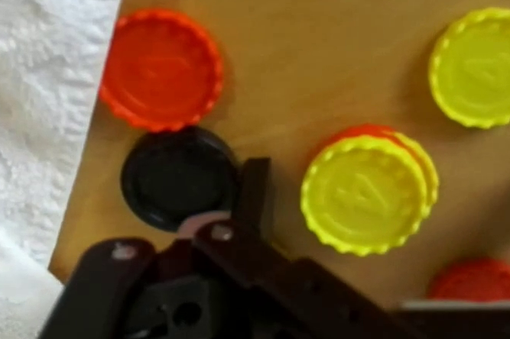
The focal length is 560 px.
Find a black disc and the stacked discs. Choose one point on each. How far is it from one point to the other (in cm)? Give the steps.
Black disc: at (180, 179), depth ≈ 15.2 cm
Stacked discs: at (364, 196), depth ≈ 14.6 cm
Offset across the image ≈ 4.9 cm
Depth offset = 15.2 − 14.6 = 0.6 cm
Total distance = √(offset across the image² + depth offset²) = √(4.9² + 0.6²) = 4.9 cm
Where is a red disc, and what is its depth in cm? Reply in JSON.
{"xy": [160, 69], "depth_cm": 14.0}
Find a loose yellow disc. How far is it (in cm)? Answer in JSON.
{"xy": [489, 69], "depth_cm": 14.6}
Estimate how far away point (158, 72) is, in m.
0.14
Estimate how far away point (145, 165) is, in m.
0.15
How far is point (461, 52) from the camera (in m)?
0.14
